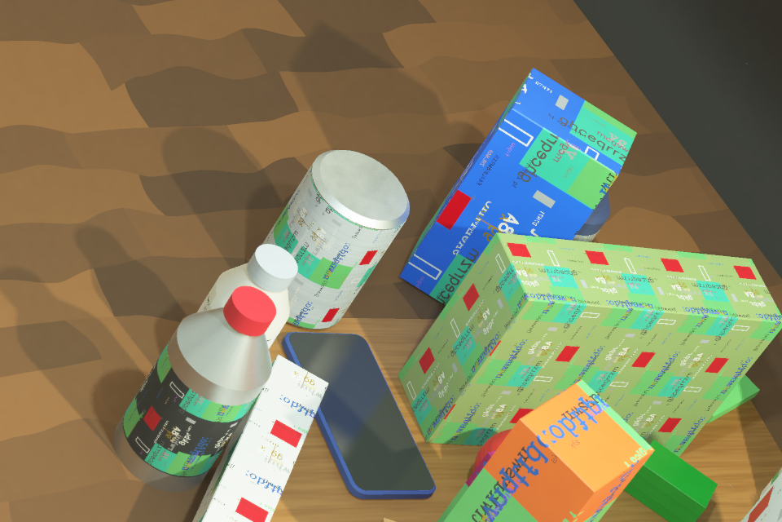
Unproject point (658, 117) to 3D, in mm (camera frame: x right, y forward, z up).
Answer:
(222, 2439, 119)

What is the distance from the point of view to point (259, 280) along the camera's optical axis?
186.8 cm

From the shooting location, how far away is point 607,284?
1971 millimetres

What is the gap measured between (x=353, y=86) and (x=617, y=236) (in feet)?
0.778

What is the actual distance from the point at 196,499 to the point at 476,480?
0.651 ft

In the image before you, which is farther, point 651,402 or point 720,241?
point 720,241

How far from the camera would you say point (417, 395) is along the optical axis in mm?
2017

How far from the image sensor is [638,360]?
201.4cm

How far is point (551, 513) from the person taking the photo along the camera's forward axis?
175.0 centimetres

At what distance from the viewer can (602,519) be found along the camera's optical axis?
203.5 cm

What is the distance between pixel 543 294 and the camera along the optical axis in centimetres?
192.9

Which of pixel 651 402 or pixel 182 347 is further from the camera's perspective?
pixel 651 402

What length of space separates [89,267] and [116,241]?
0.039 meters

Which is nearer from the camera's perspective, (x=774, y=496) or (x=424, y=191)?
(x=774, y=496)

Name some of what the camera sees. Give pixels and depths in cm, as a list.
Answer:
- block (671, 486): 205.2 cm
- box (593, 330): 196.8 cm

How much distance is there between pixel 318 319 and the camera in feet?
6.626

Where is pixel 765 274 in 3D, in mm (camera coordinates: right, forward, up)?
(300, 2349, -11)

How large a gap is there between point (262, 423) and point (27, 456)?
0.152m
